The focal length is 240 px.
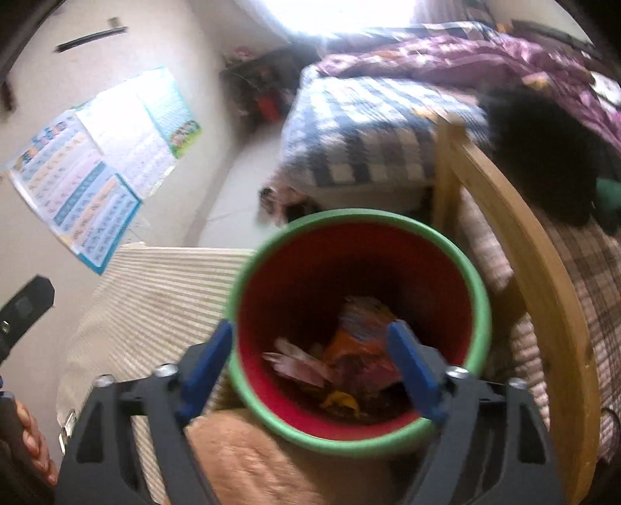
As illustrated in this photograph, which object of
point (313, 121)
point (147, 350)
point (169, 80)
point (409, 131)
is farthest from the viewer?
point (169, 80)

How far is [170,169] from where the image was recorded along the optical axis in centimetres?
103.8

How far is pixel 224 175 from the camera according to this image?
1.562m

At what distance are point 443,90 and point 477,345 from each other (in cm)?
68.8

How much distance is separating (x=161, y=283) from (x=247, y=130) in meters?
2.123

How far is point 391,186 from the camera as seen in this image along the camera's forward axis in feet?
1.191

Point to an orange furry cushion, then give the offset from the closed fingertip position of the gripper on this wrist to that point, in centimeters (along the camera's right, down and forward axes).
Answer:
(241, 458), offset (-5.4, 11.2, -0.1)

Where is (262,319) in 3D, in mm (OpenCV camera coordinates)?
(-57, 68, 273)

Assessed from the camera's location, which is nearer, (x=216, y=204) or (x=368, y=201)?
(x=368, y=201)

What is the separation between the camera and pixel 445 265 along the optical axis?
0.211 meters

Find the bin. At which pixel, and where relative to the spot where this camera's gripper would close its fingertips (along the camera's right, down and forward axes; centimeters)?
(479, 311), offset (13.0, 0.2, 2.0)

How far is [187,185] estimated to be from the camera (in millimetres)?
1169

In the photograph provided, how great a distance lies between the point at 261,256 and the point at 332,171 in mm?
177

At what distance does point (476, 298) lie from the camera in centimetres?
15.7

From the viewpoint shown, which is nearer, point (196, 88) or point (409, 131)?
point (409, 131)

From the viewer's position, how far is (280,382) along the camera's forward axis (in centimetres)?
24.0

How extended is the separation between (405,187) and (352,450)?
37.2 centimetres

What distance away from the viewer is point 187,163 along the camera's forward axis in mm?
1171

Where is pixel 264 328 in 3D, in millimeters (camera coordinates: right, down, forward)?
(-55, 79, 274)
